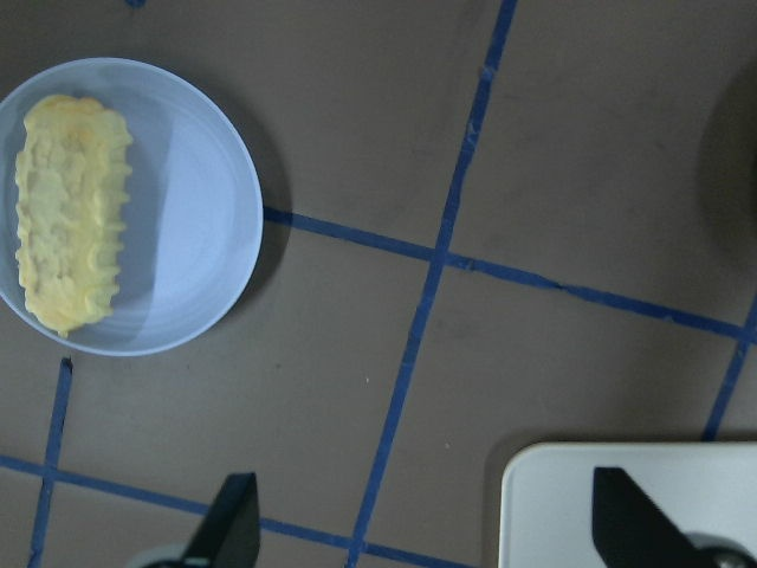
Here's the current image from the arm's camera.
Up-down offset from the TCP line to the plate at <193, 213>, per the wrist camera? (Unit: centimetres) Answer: 8.2 cm up
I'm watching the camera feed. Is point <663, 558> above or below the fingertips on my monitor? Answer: below
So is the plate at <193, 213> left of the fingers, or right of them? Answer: left
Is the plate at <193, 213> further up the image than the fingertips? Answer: yes
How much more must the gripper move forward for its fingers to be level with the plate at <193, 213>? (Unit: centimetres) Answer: 24.0 cm
